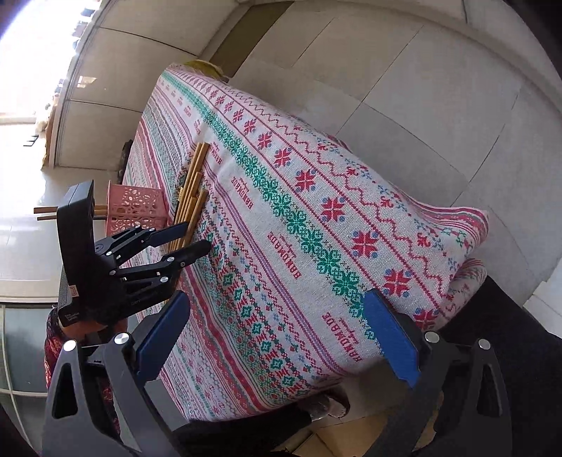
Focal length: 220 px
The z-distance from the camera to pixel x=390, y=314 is 0.08 m.
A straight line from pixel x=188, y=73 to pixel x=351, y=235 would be 0.46 m long.
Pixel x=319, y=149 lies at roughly 0.15 m from the camera.
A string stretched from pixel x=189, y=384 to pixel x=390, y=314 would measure 0.38 m.
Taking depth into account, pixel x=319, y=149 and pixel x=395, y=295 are 0.11 m apart.
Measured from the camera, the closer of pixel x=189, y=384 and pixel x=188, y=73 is pixel x=189, y=384.
